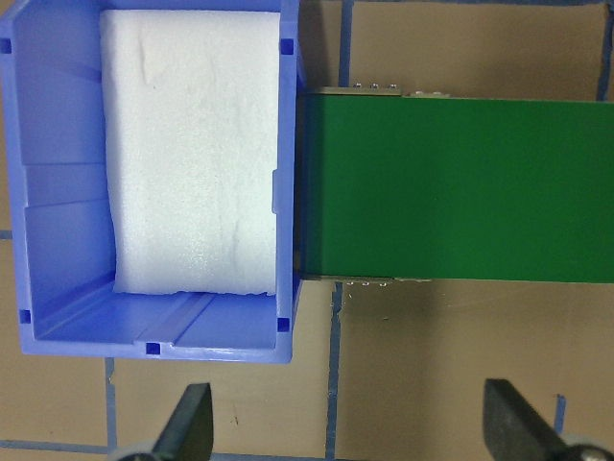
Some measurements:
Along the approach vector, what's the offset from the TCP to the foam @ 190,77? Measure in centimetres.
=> 25 cm.
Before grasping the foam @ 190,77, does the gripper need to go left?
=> yes
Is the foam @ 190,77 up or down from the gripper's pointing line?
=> Up.
